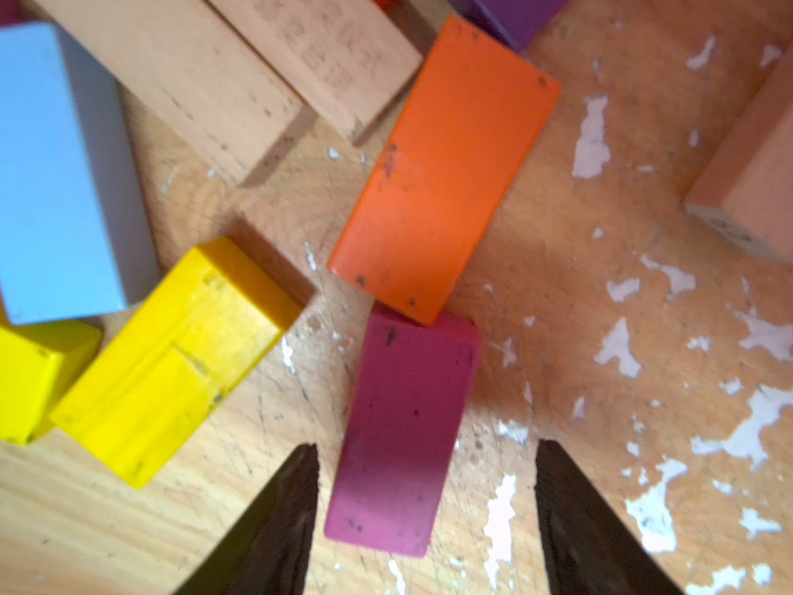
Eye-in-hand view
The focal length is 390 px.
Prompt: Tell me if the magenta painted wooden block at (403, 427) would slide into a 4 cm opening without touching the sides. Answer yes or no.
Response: yes

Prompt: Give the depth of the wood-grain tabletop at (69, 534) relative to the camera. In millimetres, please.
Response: 120 mm

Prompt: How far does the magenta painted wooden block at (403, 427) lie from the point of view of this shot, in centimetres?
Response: 9.4 cm

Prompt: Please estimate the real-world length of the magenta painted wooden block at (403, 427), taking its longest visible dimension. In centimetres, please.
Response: 5.6 cm

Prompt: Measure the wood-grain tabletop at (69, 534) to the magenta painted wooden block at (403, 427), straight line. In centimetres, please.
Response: 11.7 cm

